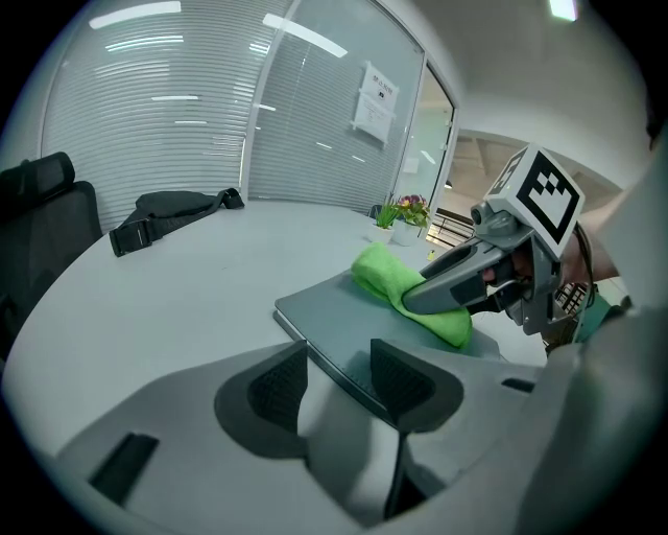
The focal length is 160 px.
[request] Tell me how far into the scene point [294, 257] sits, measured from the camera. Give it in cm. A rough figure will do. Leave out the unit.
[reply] 25
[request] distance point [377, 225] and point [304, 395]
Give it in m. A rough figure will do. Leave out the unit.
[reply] 0.39
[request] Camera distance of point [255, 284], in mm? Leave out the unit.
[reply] 170
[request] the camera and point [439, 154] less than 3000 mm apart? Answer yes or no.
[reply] Yes
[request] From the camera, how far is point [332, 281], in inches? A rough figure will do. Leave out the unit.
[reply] 7
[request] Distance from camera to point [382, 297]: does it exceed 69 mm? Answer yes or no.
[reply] Yes
